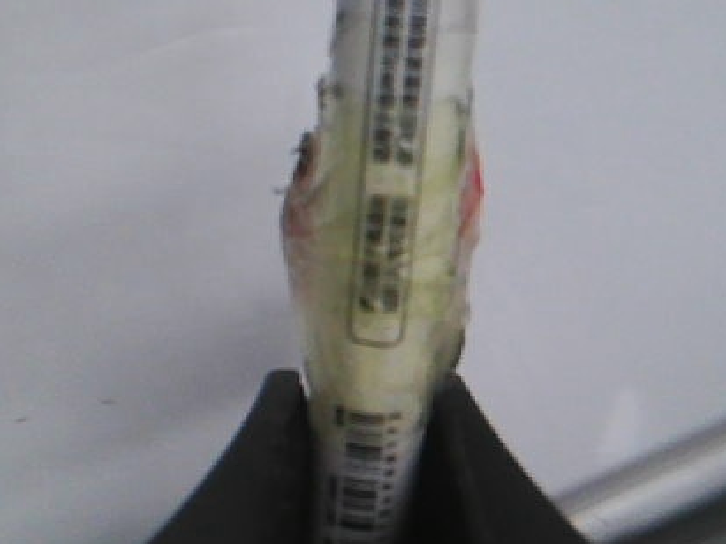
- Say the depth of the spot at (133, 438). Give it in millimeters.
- The spot at (133, 438) sits about 208 millimeters away.
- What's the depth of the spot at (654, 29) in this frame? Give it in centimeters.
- Roughly 21.6 centimeters from the viewpoint.
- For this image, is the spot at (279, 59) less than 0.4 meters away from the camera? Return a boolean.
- True
